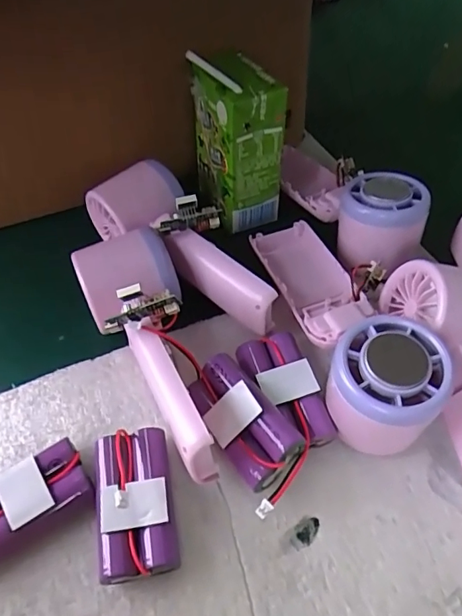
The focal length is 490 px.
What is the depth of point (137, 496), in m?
0.23
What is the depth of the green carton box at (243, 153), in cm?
35.8
